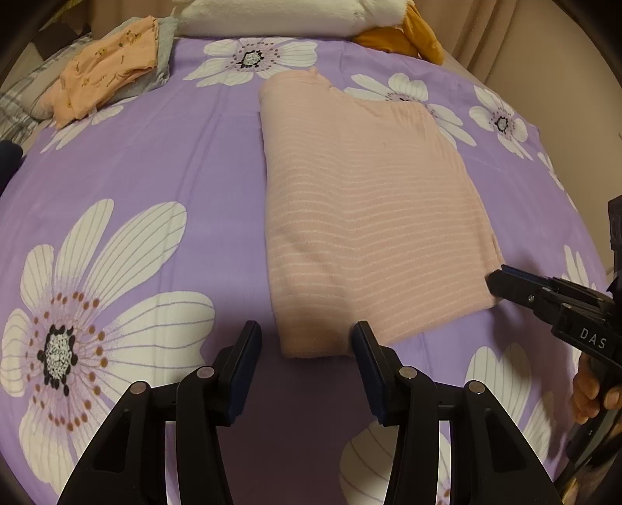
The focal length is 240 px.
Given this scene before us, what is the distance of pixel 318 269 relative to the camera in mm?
120

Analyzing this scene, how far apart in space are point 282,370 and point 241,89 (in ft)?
1.133

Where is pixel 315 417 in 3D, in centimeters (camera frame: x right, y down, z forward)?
(0.3, 7.5, 10.2)

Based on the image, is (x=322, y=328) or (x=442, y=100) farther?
(x=442, y=100)

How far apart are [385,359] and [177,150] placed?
9.20 inches

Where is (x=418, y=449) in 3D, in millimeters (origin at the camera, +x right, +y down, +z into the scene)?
(27, 46, 43)

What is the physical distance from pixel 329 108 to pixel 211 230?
0.147 meters

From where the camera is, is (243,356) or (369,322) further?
(369,322)

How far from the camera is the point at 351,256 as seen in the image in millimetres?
127

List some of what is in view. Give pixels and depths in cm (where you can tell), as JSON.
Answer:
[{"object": "white plush", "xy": [287, 15]}, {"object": "orange cloth", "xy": [408, 39]}, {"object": "folded orange printed garment", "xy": [104, 70]}, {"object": "purple flowered bedspread", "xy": [155, 163], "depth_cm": 17.2}]

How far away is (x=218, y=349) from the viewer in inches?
4.38

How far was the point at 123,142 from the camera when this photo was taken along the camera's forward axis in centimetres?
18.8

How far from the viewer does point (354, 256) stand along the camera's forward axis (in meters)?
0.127

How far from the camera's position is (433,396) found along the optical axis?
61mm

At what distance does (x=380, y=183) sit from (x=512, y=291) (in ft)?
0.402

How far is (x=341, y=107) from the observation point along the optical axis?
19.0 cm

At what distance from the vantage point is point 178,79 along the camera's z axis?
11.39 inches

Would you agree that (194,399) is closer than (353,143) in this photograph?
Yes
